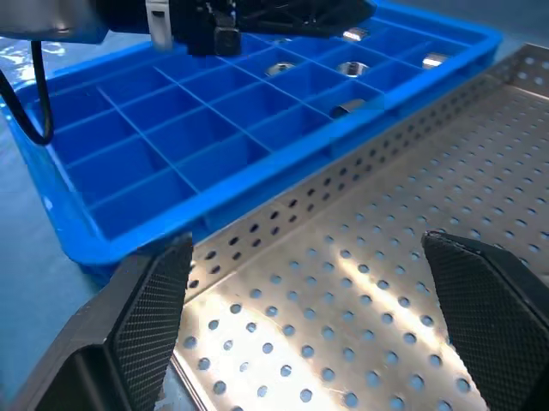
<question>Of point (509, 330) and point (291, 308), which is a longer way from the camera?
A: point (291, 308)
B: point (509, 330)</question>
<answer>A</answer>
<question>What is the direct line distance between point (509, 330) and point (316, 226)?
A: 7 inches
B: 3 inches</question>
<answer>A</answer>
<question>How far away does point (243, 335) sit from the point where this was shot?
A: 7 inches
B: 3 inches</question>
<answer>A</answer>
